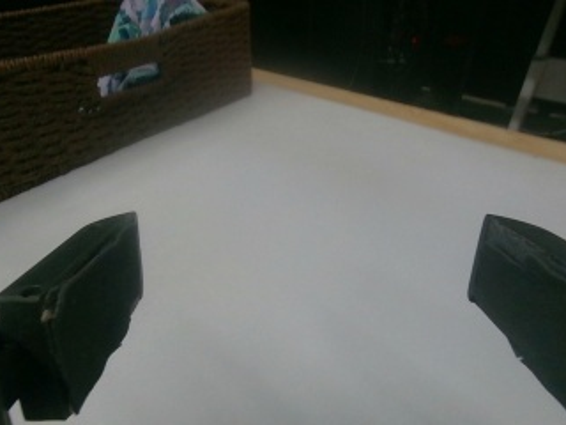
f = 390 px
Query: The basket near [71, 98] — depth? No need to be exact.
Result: 14 in
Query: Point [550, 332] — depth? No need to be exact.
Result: 3 in
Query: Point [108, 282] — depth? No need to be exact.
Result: 3 in
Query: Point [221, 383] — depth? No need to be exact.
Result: 8 in
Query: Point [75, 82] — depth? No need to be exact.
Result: 14 in
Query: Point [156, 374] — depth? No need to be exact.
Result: 8 in
